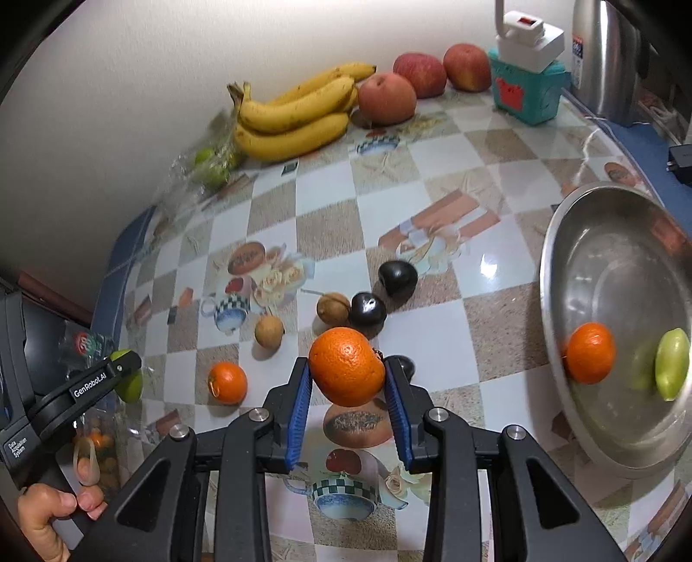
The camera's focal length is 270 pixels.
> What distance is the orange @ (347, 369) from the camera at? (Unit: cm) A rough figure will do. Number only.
10
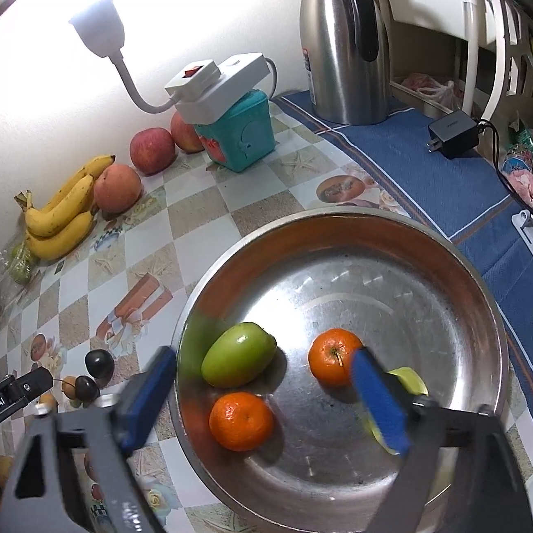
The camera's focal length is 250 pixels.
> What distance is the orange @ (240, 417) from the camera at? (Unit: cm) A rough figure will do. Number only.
13
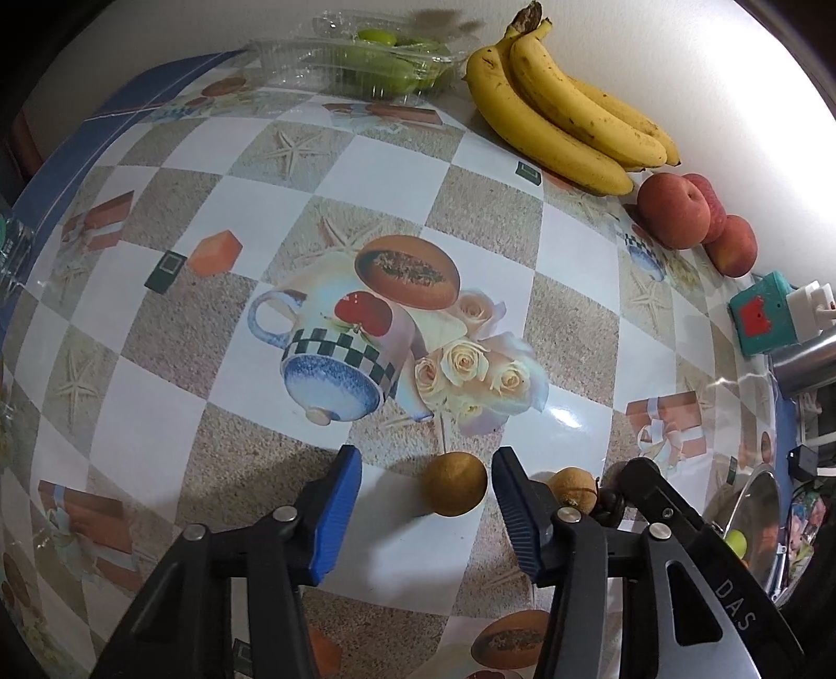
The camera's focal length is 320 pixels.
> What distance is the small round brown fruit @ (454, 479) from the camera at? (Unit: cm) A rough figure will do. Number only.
11
